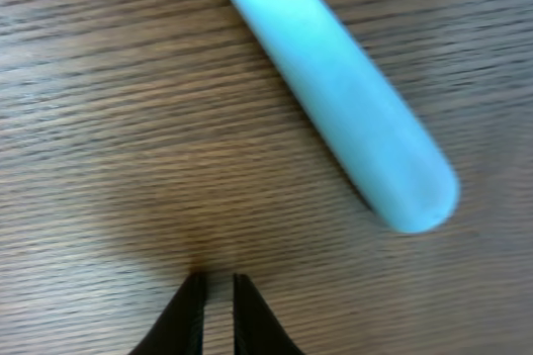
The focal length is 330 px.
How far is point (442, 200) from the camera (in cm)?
8.4
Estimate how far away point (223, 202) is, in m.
0.089
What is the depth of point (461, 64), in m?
0.082
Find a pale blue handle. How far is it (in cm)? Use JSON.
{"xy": [385, 149], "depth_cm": 7.7}
